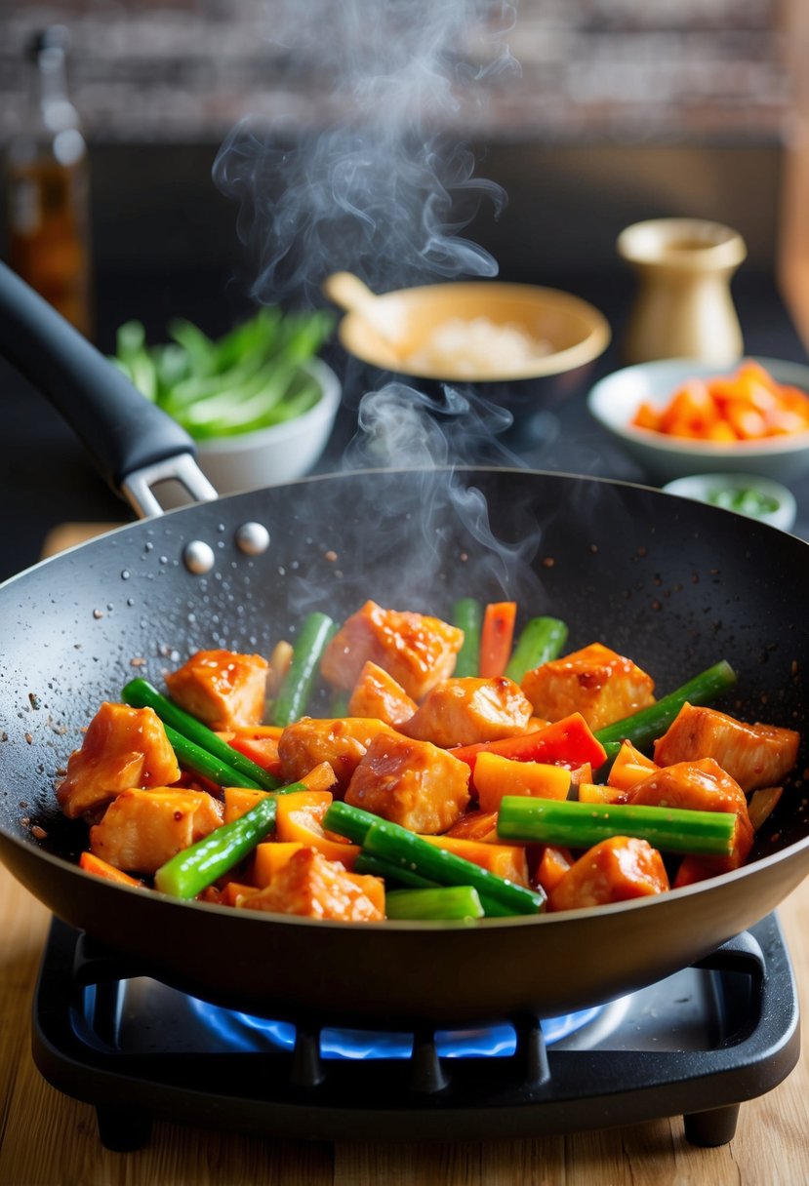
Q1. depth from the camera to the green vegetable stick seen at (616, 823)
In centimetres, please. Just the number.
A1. 64.6

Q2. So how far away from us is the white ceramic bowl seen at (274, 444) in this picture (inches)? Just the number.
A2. 38.6

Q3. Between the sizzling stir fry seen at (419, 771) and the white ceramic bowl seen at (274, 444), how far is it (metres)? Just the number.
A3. 0.352

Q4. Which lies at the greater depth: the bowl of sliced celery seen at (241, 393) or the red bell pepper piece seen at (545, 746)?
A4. bowl of sliced celery

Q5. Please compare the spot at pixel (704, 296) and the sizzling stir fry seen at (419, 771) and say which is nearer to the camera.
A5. sizzling stir fry seen at (419, 771)

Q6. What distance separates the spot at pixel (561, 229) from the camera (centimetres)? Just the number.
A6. 130.1

